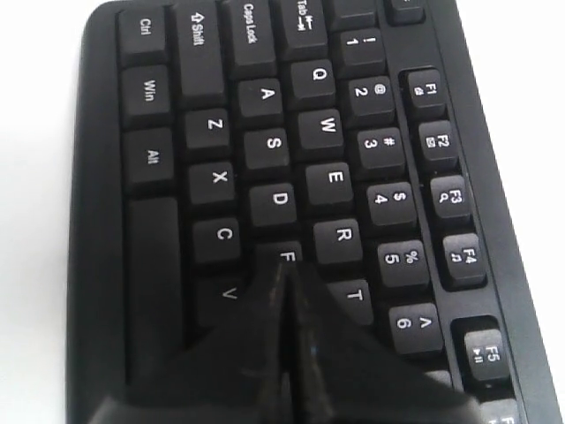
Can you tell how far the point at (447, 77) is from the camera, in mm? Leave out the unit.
154
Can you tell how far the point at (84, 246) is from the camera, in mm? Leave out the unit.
139
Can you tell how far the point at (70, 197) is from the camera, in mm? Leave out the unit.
155
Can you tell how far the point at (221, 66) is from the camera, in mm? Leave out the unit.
152
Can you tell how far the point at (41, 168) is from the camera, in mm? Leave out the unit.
158
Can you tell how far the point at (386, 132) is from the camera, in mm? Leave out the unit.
145
